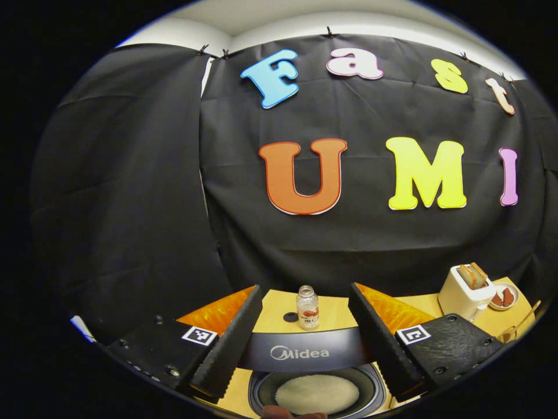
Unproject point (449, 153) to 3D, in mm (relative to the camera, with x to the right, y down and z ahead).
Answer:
(609, -245, 435)

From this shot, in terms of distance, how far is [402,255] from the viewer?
1.813 feet

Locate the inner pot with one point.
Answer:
(372, 390)

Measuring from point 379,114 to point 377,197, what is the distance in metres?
0.34

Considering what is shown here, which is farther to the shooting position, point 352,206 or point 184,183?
point 184,183

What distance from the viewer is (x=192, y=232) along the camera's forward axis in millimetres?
694

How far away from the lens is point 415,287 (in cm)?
55.5

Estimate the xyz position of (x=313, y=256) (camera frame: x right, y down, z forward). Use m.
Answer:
(0.124, 0.199, 0.655)

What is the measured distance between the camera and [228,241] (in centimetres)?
79.1

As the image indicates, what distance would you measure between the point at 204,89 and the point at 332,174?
0.76 m

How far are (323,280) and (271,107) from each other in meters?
0.80

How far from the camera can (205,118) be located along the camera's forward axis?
2.214ft

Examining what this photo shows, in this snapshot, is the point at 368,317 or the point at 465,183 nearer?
the point at 368,317

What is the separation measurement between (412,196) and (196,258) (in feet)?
2.89

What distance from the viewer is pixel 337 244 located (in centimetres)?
62.2

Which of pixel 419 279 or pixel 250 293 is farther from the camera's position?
pixel 419 279

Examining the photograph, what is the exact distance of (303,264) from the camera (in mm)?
672

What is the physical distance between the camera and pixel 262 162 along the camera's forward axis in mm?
682
